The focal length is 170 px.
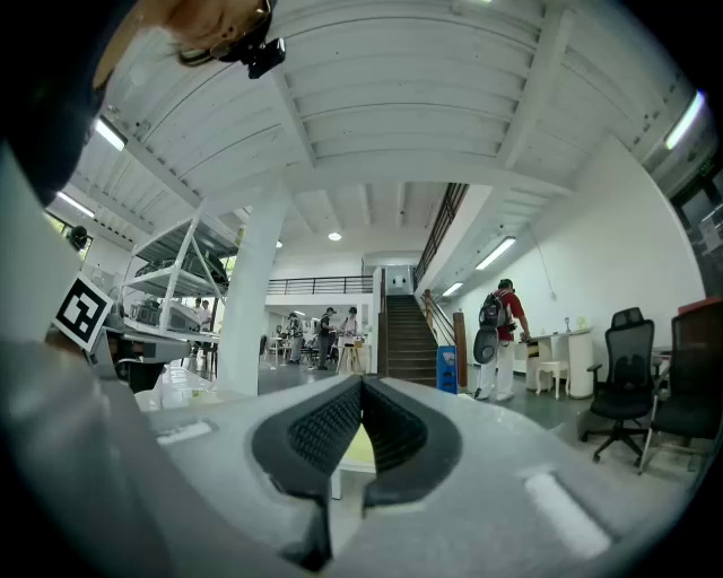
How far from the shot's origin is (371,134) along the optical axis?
1.300 m

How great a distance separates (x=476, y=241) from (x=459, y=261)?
0.772 metres

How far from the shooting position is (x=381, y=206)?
6.932 metres

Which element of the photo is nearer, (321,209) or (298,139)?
(298,139)

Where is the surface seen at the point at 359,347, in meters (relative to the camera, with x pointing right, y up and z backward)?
(-0.063, -0.851, -2.487)

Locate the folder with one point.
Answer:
(356,449)

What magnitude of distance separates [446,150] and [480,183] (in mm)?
499

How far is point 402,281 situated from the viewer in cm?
824.3

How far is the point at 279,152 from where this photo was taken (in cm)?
141.5

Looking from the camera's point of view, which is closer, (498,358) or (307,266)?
(498,358)

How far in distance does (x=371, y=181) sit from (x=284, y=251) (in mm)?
8216

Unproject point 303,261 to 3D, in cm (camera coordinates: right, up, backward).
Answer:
(-307.2, 148.5, -828.6)

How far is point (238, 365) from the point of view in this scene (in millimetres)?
1036

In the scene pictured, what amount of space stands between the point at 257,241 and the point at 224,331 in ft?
2.596

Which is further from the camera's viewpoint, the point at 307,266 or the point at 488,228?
the point at 307,266

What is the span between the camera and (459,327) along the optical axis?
2703mm

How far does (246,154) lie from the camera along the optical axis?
1348 millimetres

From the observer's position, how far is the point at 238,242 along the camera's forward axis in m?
1.375

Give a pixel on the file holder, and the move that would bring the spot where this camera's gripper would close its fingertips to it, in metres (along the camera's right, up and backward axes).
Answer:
[449,369], offset (0.410, -0.323, -0.612)
